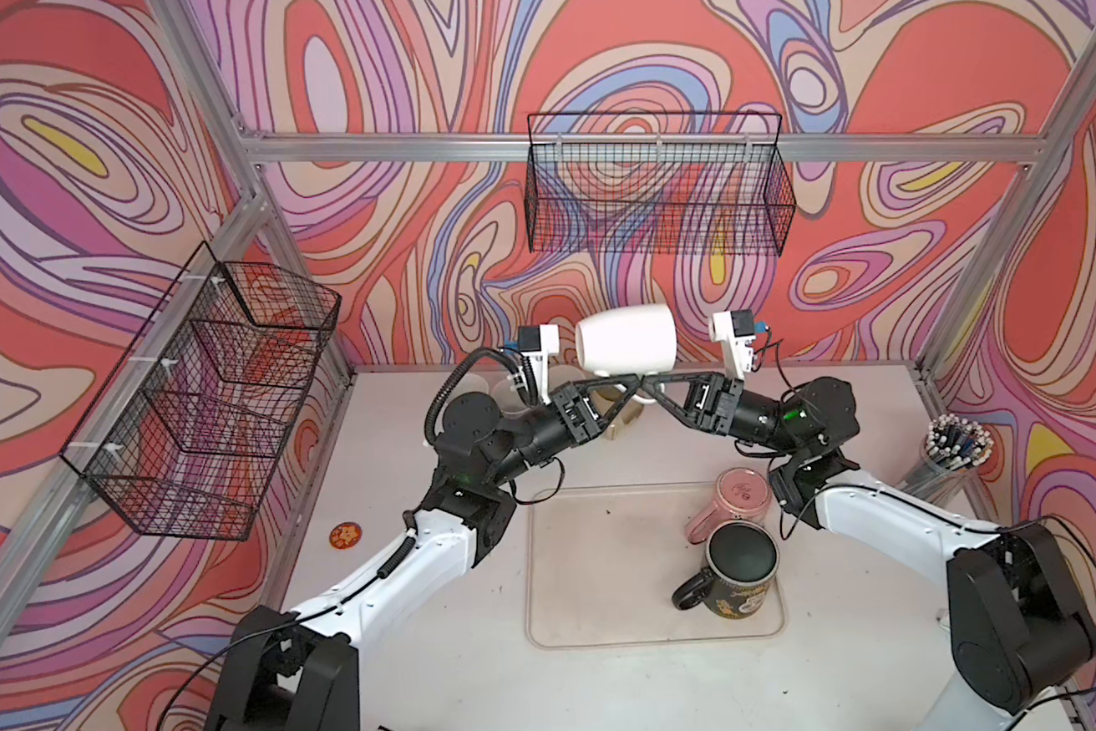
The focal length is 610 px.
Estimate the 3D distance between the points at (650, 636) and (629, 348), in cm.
43.8
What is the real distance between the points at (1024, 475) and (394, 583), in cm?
97.6
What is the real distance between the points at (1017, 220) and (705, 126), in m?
0.533
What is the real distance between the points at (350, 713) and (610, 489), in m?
0.623
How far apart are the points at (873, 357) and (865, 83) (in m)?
0.557
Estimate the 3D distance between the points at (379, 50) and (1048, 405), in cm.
109.6
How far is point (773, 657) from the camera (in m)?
0.876
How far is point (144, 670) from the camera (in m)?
0.738
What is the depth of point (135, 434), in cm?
68.0
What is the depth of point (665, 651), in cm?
87.6
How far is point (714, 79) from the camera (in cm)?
87.5
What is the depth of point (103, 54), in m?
0.682
